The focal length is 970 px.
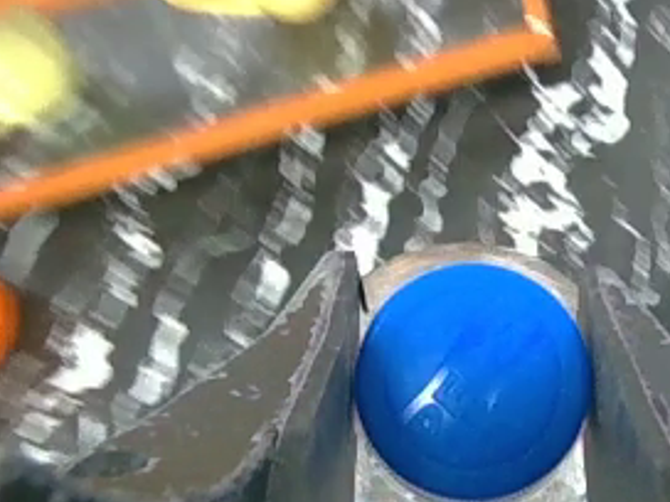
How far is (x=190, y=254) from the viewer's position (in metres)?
0.649

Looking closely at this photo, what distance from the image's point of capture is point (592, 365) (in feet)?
0.325

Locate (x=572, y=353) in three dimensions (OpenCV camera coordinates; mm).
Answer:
(26, 11, 104)

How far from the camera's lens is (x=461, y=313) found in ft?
0.386

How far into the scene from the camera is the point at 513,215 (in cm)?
56.5

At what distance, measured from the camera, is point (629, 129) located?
556mm

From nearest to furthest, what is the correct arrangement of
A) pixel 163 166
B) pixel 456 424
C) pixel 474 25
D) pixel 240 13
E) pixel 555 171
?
pixel 456 424, pixel 555 171, pixel 474 25, pixel 163 166, pixel 240 13

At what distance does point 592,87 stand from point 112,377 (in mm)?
348

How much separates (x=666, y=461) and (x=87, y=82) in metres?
0.710

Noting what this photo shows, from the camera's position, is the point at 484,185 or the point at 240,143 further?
the point at 240,143

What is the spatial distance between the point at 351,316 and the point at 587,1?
0.534 meters

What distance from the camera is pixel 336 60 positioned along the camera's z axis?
665 millimetres

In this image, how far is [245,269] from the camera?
0.627 meters

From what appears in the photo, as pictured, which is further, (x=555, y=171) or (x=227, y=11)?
(x=227, y=11)

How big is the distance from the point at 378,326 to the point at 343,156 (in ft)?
1.692

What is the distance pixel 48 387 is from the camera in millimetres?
651

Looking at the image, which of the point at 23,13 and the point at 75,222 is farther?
the point at 75,222

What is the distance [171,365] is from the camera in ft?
2.035

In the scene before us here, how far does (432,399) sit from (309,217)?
521mm

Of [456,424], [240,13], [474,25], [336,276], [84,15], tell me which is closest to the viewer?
[456,424]

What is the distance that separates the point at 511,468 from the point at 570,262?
442 millimetres

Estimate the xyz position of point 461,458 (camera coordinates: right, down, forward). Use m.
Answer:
(0.015, 0.024, 0.114)

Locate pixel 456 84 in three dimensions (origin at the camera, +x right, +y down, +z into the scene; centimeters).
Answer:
(7.9, -10.8, 61.8)
